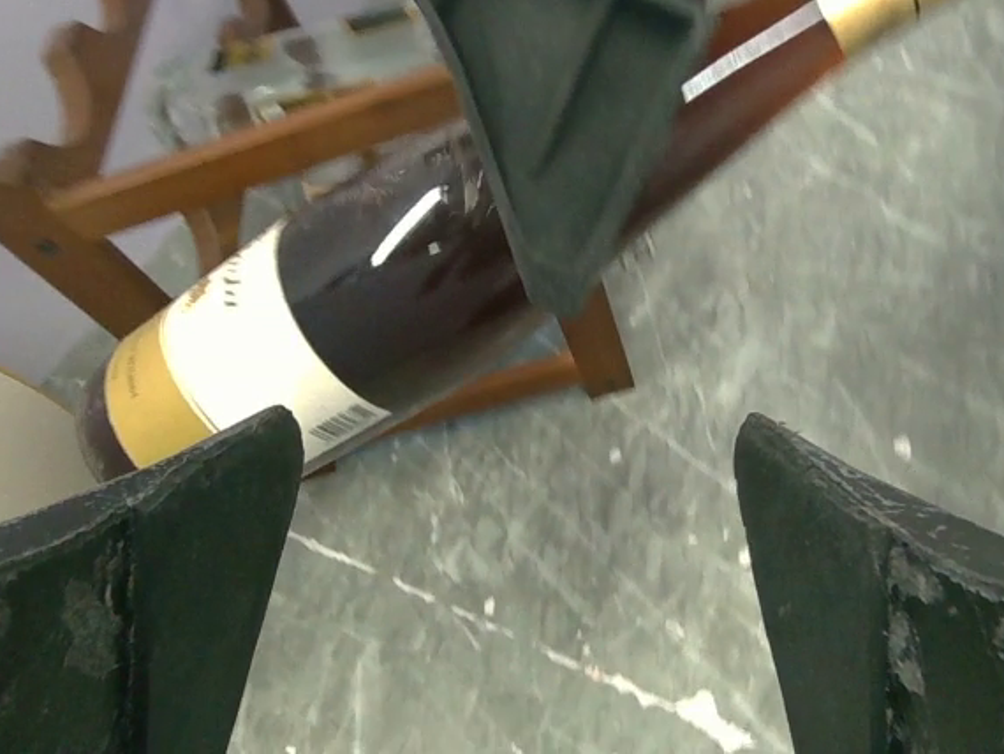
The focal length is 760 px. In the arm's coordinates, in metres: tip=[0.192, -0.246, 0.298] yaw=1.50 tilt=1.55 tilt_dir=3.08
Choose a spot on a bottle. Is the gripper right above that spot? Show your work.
Bottle: pixel (332, 314)
Going straight down, the gripper lands at: (675, 722)
Gap right in the picture ≈ -0.065 m
Gap up in the picture ≈ 0.063 m
Picture right, in the arm's axes = (cos(yaw), sin(yaw)) = (cos(1.50), sin(1.50)) = (0.071, 0.997)
Picture up, in the arm's axes = (-sin(yaw), cos(yaw)) = (-0.997, 0.071)
Move = gap right × picture right + gap up × picture up = -0.065 × (0.071, 0.997) + 0.063 × (-0.997, 0.071) = (-0.067, -0.060) m
Goal = tip + move = (0.192, -0.246) + (-0.067, -0.060) = (0.125, -0.306) m
Distance to move = √((-0.067)² + (-0.060)²) = 0.090 m
Lined up (within 0.02 m)? 0.090 ≥ 0.02, so no
